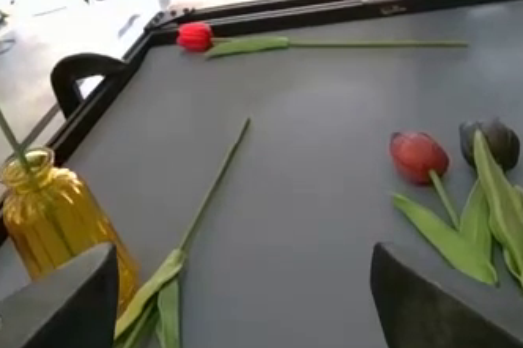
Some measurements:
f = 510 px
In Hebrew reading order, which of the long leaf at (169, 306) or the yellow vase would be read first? the long leaf
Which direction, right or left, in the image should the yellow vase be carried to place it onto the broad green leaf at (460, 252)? right
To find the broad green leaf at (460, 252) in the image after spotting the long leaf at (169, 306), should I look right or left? right
